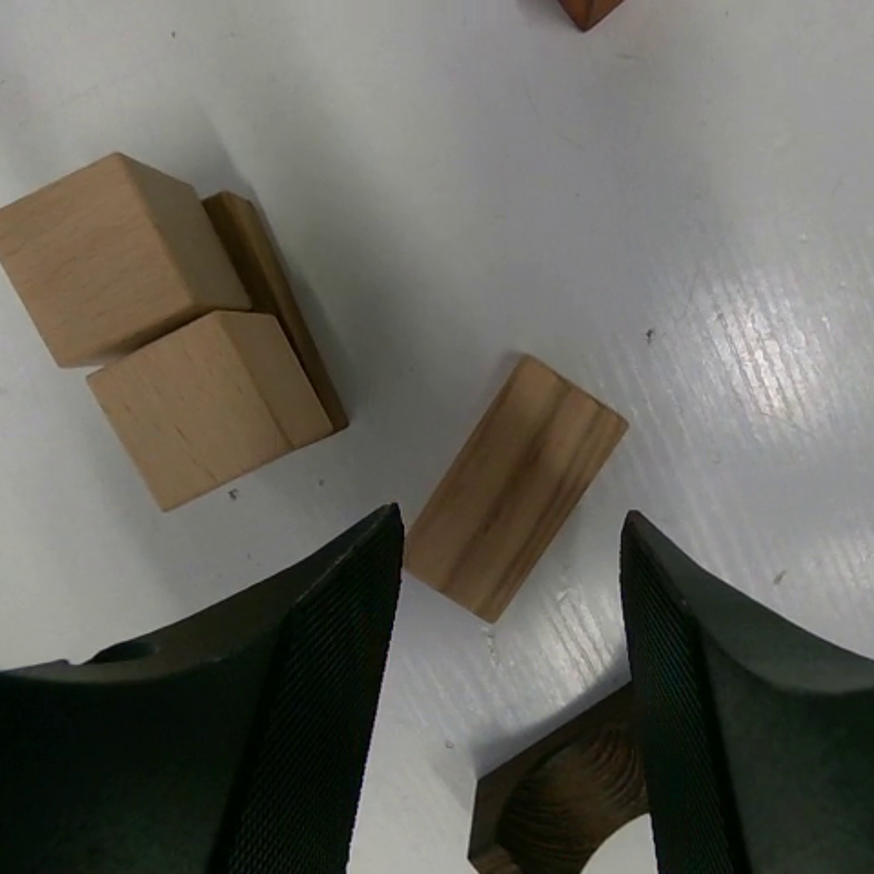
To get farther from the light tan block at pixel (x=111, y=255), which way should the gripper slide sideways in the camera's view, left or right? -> Right
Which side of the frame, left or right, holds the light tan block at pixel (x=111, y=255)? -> Left
